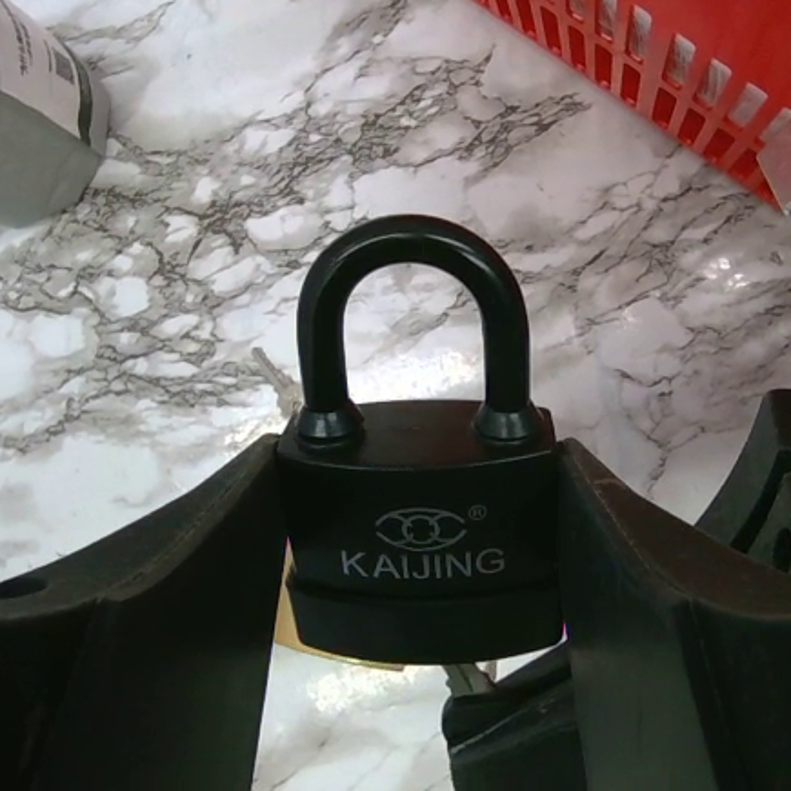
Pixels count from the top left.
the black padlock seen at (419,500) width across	5.2 cm
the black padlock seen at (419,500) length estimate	8.2 cm
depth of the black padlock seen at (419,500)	12.7 cm
